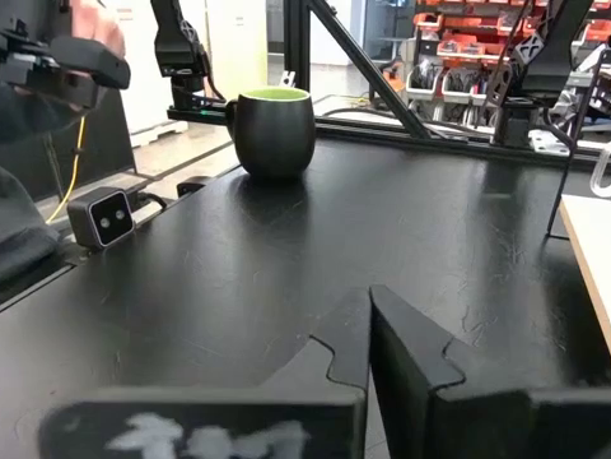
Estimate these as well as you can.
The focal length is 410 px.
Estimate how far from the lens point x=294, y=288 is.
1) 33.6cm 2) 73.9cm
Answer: 1
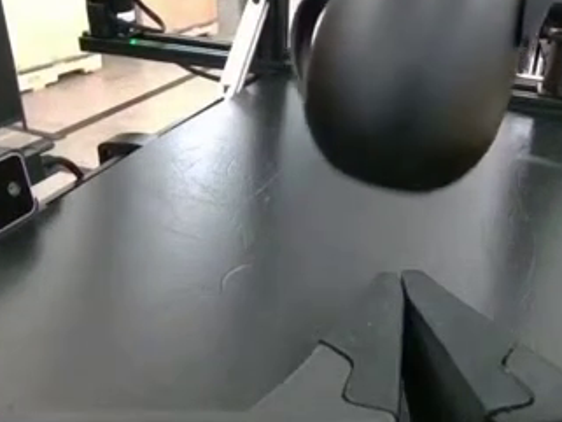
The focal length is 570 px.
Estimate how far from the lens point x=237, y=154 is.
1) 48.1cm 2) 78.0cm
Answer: 1
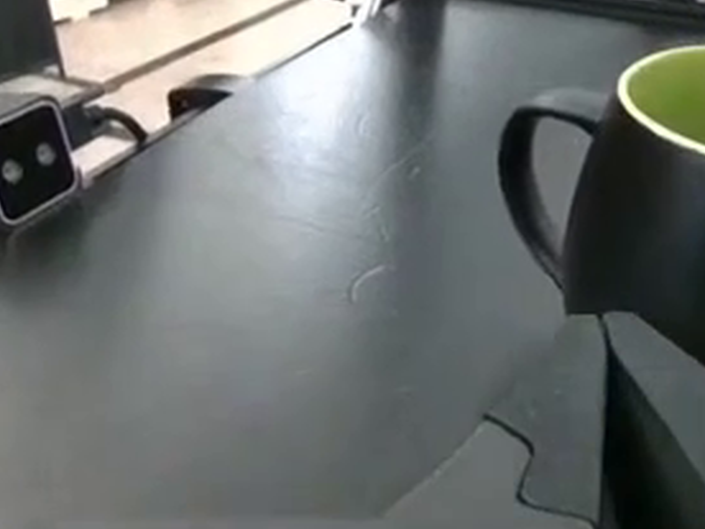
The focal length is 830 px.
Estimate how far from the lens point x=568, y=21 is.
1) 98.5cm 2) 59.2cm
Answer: 2
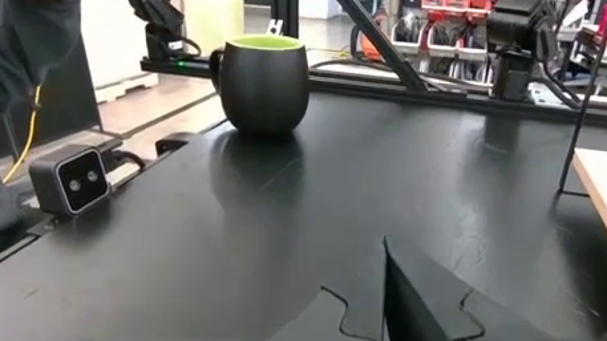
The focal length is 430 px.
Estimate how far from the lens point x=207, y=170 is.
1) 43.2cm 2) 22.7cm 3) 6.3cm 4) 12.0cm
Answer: 1
